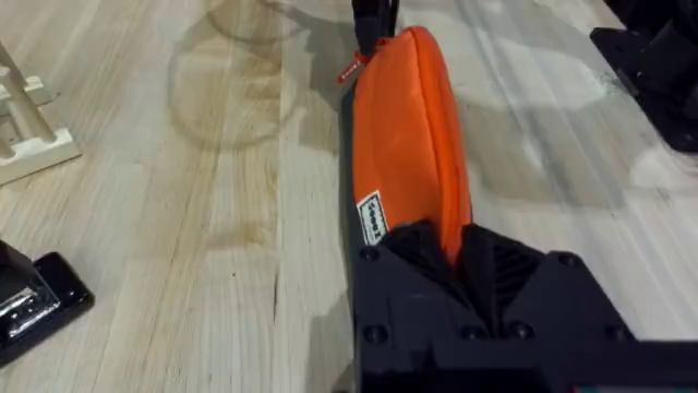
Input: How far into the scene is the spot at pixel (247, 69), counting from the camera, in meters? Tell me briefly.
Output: Approximately 0.371 m.
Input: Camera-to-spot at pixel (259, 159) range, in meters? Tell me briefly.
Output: Close to 0.310 m.
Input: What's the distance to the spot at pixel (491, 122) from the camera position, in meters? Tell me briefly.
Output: 0.375 m.
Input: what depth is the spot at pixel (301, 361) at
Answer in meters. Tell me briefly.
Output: Close to 0.228 m.
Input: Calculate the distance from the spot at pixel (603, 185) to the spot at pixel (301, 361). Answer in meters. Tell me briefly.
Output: About 0.298 m.
